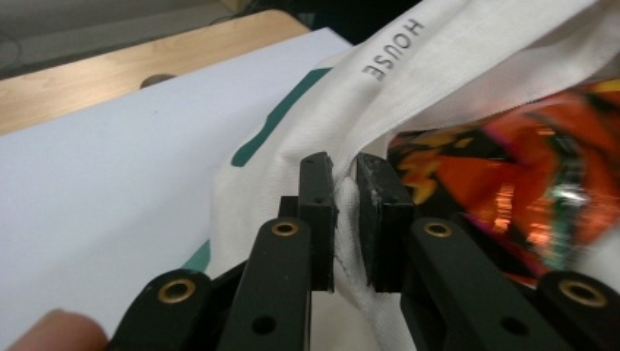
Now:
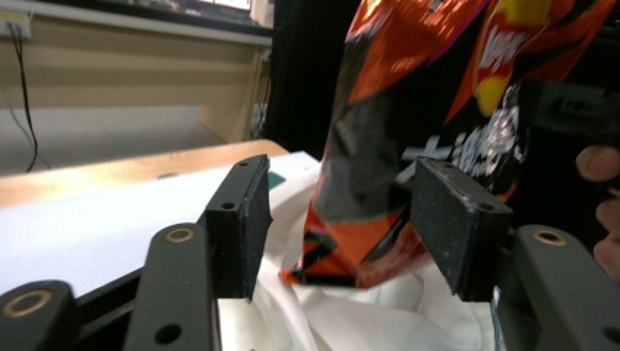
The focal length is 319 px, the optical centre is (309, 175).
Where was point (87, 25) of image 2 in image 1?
out of view
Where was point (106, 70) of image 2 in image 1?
out of view
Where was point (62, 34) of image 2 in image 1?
out of view
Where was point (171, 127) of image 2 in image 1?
out of view
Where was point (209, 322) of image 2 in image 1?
on the gripper
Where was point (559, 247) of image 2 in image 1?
on the gripper
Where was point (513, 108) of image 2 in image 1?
moved
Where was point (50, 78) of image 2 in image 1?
out of view
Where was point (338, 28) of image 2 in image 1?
out of view
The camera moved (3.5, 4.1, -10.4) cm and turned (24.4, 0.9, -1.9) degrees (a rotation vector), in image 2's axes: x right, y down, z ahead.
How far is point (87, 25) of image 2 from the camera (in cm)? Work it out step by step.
Match in image 1: out of view, so can't triangulate
Estimated depth ~ 120.5 cm
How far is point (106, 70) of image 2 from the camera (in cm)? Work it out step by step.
Match in image 1: out of view, so can't triangulate
Estimated depth ~ 132.5 cm
